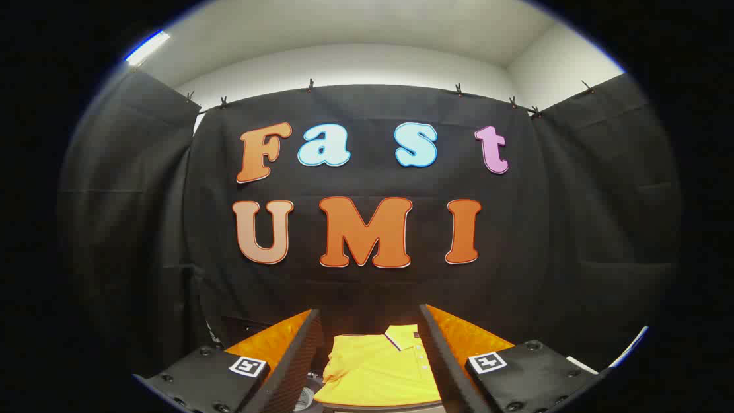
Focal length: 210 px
the spot at (529,182) z-depth: 34 inches
lens-to-spot at (361,148) distance: 35 inches
depth reading for the spot at (421,203): 34 inches
Euclidean distance the spot at (361,148) to the spot at (421,203): 15 inches
